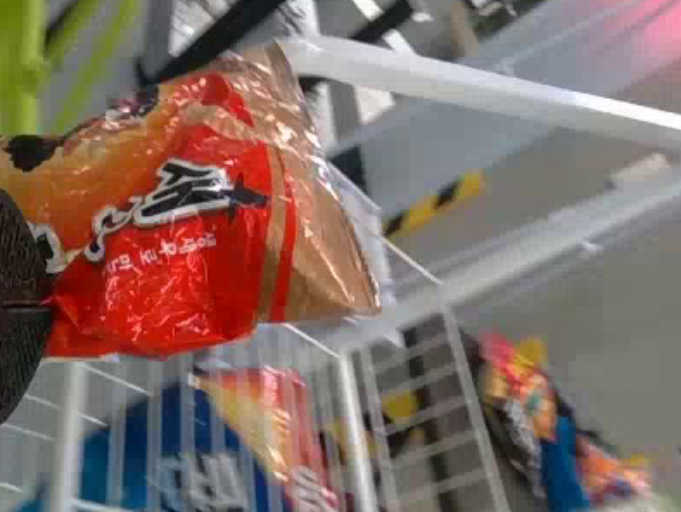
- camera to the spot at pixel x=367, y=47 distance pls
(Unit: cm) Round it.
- 35 centimetres
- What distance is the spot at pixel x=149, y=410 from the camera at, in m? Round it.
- 0.45 metres
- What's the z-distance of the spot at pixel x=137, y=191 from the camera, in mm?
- 188 millimetres
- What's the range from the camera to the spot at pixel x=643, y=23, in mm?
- 1841 millimetres
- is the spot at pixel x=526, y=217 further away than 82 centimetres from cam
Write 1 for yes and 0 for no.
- 1
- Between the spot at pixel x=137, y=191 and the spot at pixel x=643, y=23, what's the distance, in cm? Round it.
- 193 centimetres
